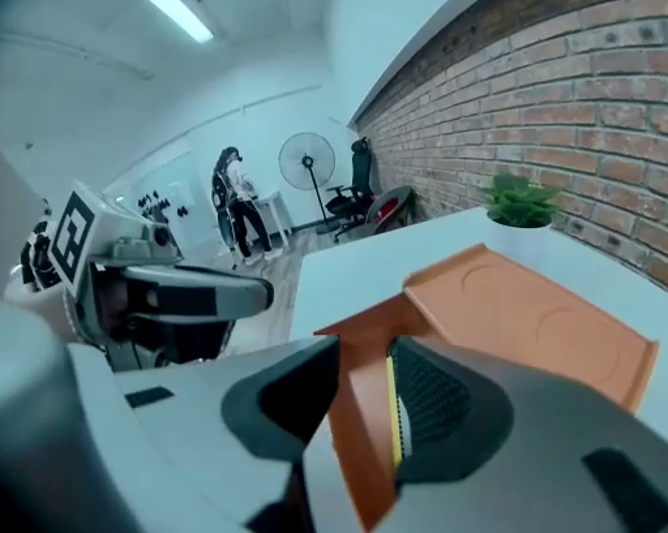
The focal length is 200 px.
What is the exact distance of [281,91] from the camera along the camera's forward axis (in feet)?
7.324

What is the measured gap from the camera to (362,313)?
0.237 metres

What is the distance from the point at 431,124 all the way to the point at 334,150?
7.290 feet

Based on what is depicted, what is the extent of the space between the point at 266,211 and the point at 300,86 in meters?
1.955

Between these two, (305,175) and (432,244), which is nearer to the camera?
(432,244)

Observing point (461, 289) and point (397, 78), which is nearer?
point (461, 289)

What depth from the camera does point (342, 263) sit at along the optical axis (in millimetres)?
476

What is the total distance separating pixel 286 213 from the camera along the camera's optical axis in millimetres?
3170

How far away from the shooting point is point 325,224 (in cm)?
323.4

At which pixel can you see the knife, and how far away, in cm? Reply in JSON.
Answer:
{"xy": [399, 420], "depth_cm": 15.3}

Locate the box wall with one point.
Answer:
(359, 430)

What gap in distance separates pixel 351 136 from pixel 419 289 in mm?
3105

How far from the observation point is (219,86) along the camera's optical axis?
2115 millimetres

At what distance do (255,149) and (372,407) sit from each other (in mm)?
3376

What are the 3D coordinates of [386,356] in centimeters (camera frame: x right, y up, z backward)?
(6.3, -11.4, -23.4)

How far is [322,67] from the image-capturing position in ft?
6.703

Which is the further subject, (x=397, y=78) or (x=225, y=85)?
(x=225, y=85)

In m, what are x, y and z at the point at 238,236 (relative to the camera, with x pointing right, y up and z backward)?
(-1.334, 0.388, -2.638)

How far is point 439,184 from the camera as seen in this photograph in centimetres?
95.4
